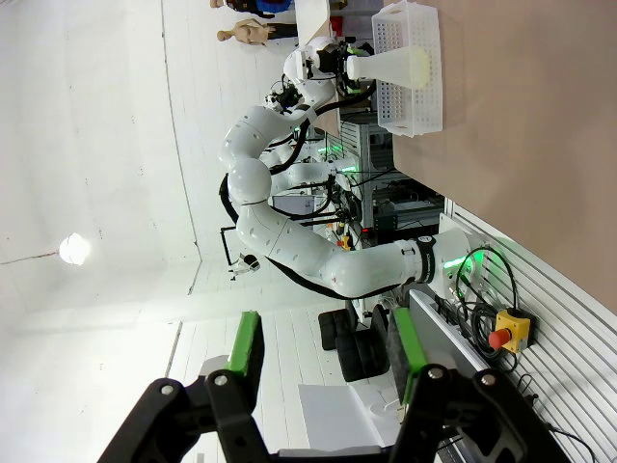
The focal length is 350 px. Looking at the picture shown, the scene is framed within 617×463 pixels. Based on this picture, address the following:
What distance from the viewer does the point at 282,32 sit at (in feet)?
10.988

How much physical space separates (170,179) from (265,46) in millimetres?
1895

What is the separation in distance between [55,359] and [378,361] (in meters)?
3.020

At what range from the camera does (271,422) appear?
2.245 m

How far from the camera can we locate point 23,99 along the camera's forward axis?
9.975 ft

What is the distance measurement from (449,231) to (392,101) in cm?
37.8

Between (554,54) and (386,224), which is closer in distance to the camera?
(554,54)

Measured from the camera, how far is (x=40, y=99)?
311.7 cm

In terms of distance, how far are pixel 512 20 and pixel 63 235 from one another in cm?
494.2

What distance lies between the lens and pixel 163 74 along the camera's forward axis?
3.404 meters

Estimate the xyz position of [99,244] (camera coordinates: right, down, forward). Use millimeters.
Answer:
(-2726, 113, 3955)

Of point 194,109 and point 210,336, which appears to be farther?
point 194,109

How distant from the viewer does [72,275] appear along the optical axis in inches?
159.60

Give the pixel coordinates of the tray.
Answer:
(410, 96)

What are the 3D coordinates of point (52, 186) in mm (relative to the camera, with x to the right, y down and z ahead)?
(-3272, -623, 3548)

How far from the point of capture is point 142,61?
3.289 m

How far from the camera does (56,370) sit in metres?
2.468

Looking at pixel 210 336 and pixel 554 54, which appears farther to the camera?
pixel 210 336
